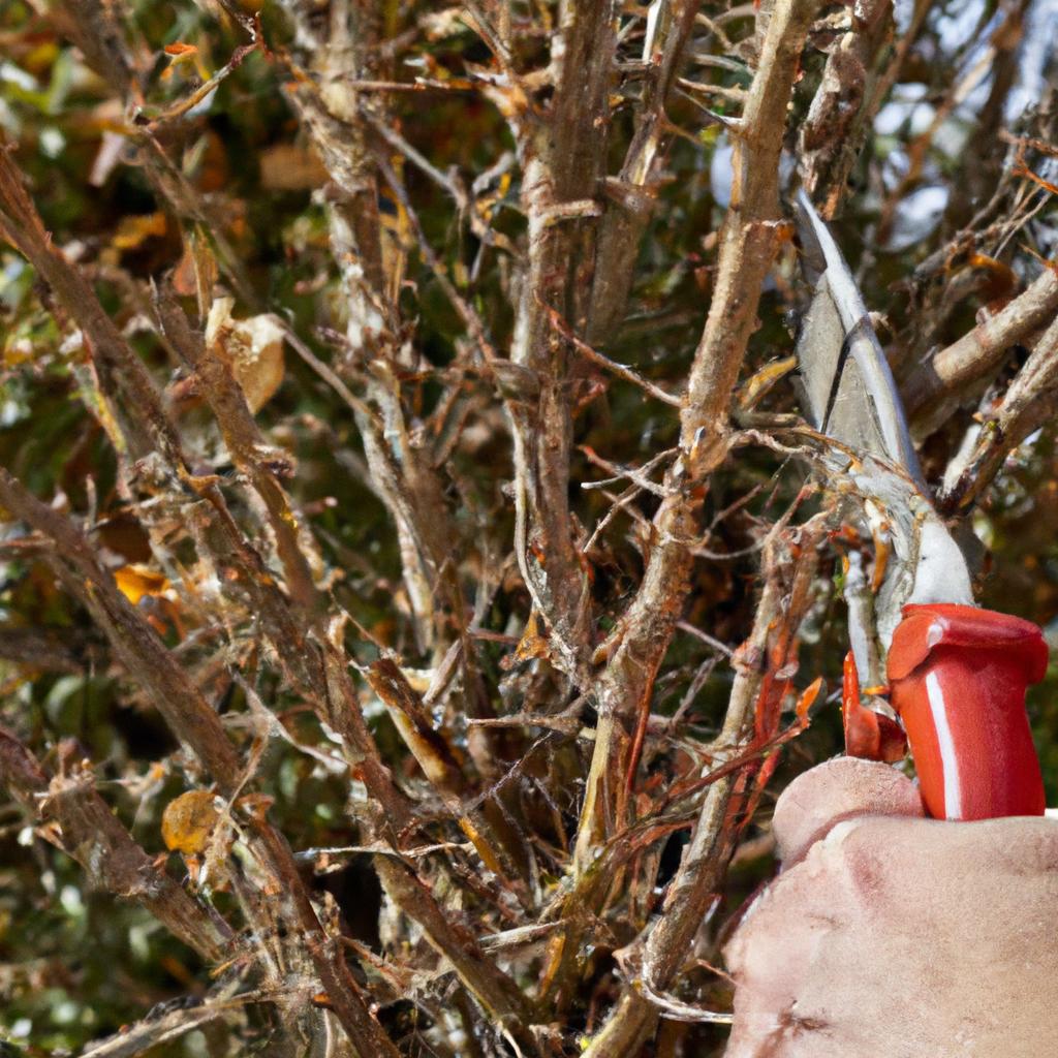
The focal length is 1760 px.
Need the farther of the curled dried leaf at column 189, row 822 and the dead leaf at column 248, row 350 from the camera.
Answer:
It's the dead leaf.
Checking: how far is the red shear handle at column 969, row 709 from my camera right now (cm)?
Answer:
Depth: 29.9 centimeters.
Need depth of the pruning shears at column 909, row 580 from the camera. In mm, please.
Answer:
Estimated at 325 millimeters.
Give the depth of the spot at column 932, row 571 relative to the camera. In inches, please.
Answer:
The camera is 12.6 inches from the spot at column 932, row 571.
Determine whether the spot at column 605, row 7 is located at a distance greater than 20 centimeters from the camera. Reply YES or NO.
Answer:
YES
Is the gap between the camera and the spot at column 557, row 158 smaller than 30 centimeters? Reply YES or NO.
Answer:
NO
